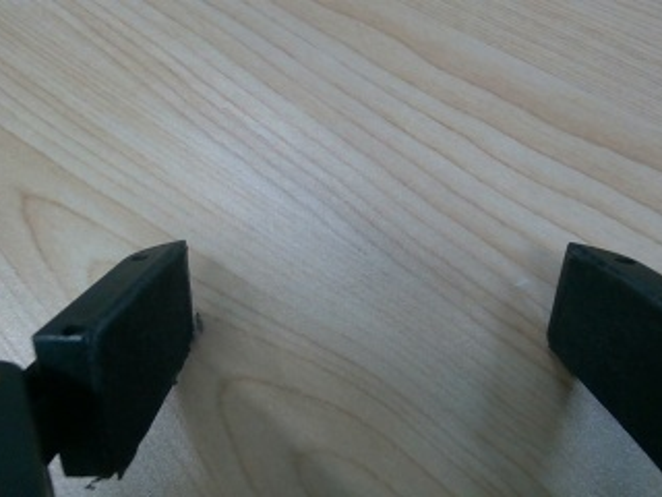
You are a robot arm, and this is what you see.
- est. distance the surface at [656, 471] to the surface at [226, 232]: 4.1 in.
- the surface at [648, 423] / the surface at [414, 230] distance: 2.4 in.
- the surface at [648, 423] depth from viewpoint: 2.6 in.
